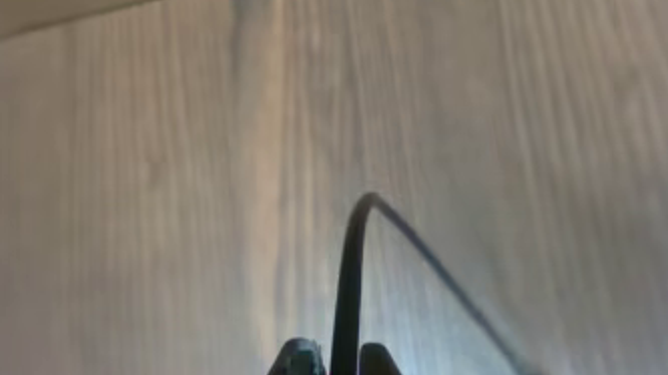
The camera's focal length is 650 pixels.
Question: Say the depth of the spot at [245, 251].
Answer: Roughly 0.391 m from the viewpoint.

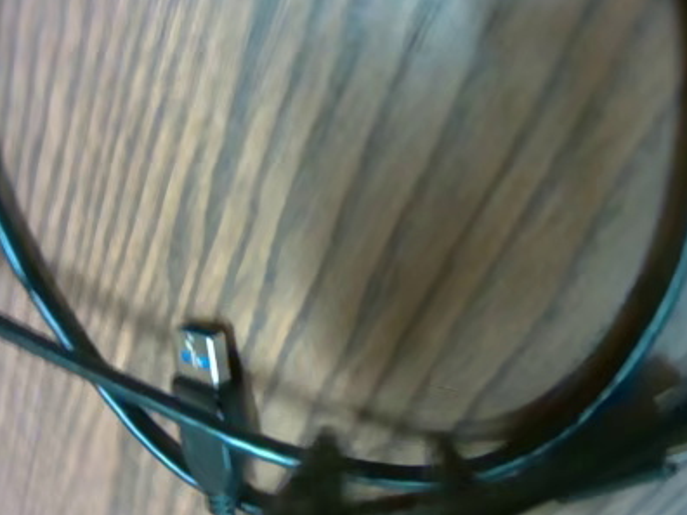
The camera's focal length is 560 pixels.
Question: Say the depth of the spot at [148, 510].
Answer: Roughly 0.172 m from the viewpoint.

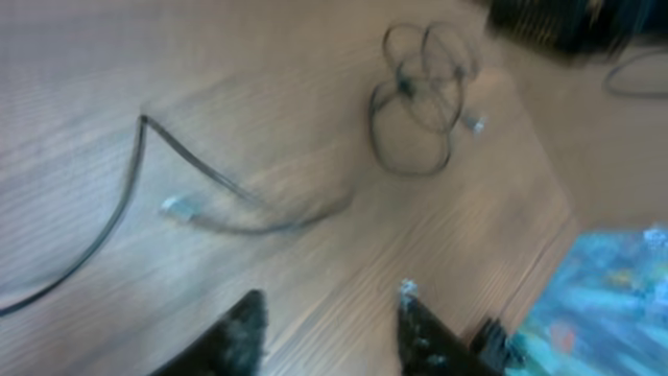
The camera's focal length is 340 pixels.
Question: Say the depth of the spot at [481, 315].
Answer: Roughly 0.539 m from the viewpoint.

